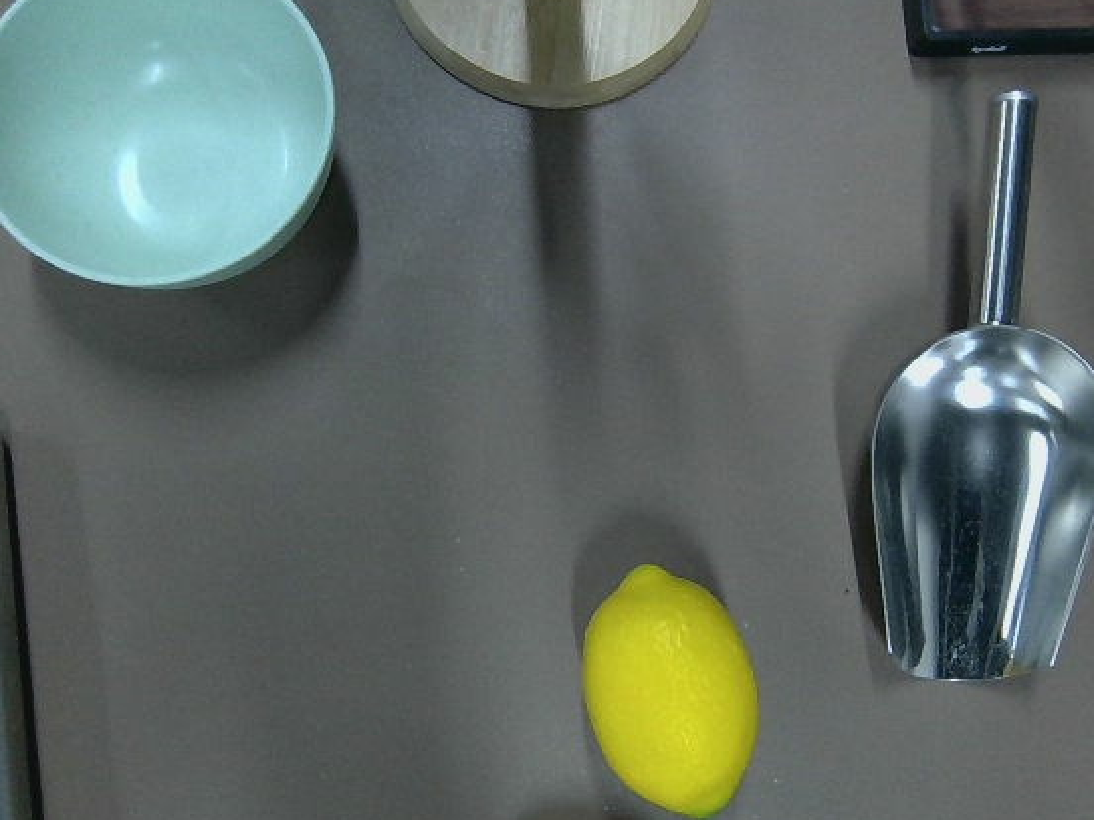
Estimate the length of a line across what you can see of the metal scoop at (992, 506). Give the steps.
Physical size: about 19.4 cm
Edge pixels: (992, 199), (992, 678)
Size in the image = 678 - 199 = 479 px
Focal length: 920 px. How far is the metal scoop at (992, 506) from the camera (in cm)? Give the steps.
Depth = focal length * physical size / size in the image = 920 * 19.4 / 479 = 37.3 cm
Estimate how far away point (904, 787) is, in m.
0.380
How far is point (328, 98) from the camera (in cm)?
34.4
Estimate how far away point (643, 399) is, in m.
0.394
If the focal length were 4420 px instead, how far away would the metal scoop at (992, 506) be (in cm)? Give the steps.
Depth = focal length * physical size / size in the image = 4420 * 19.4 / 479 = 179.0 cm
